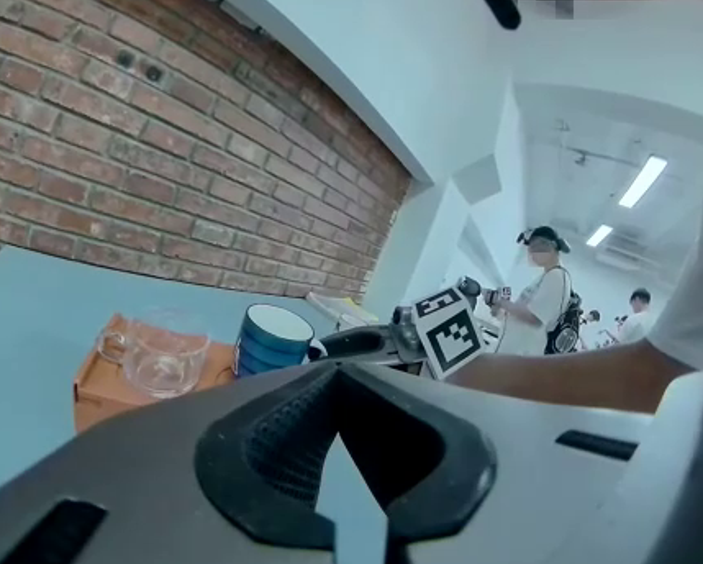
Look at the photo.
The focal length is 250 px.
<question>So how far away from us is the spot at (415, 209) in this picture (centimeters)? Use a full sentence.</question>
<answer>The distance from the camera to the spot at (415, 209) is 110 centimeters.</answer>
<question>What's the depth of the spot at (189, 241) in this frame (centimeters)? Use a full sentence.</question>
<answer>The camera is separated from the spot at (189, 241) by 53 centimeters.</answer>
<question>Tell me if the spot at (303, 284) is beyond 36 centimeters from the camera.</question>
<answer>Yep.</answer>
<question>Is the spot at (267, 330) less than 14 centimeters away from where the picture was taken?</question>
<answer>Nope.</answer>
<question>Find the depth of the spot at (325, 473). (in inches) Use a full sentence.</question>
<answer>From the viewpoint of this photo, the spot at (325, 473) is 11 inches away.</answer>
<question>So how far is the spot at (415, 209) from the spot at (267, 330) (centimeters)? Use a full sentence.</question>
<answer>In the real scene, the spot at (415, 209) and the spot at (267, 330) are separated by 102 centimeters, point to point.</answer>
